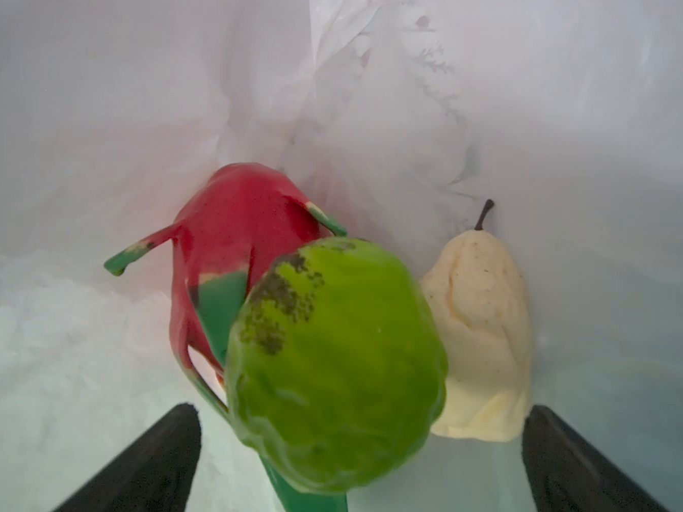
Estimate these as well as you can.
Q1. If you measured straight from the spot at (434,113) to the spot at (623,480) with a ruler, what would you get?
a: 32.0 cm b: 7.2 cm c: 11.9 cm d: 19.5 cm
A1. d

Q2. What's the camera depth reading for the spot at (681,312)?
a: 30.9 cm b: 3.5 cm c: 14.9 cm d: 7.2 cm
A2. c

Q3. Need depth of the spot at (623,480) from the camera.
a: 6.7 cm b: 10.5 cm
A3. a

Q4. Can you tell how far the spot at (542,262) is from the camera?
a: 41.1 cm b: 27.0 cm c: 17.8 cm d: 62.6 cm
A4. c

